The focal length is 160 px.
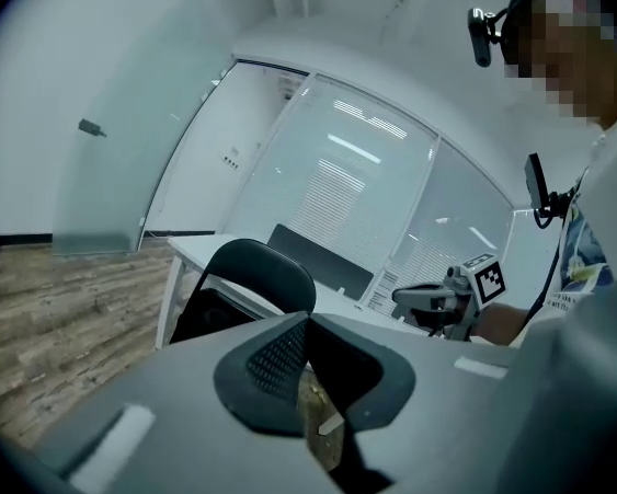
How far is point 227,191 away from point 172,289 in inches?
104.46

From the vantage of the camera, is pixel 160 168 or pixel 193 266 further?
pixel 160 168

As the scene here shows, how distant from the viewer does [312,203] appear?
1.17m

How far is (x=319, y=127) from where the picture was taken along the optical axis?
3.661ft

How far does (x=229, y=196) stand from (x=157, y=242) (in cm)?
164.7

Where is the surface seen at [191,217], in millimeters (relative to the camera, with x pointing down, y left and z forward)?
(-451, 1877, 2287)

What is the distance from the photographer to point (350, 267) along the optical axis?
1.18 m

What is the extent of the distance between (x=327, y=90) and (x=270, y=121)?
7.490ft

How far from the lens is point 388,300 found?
1.21 meters

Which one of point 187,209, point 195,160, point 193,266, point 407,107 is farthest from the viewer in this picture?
point 187,209

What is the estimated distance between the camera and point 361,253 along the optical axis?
1185mm

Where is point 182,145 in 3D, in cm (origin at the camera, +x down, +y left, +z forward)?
(-120.7, 152.2, 148.0)

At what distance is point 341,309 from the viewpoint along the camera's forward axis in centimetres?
95.0

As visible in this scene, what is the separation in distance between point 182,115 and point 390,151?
1.91m

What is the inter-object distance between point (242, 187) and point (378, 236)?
3.583ft

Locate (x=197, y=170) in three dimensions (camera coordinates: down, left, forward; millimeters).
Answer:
(-1070, 1572, 1932)

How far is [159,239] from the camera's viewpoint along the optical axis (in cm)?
178.7

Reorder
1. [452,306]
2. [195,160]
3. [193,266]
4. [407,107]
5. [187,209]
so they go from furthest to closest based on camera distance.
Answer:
[187,209] > [195,160] > [407,107] > [193,266] > [452,306]

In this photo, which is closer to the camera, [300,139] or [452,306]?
[452,306]

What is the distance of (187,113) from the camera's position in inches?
42.45

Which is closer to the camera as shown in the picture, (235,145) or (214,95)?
(214,95)

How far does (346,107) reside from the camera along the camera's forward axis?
1.09 m

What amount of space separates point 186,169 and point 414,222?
104.32 inches
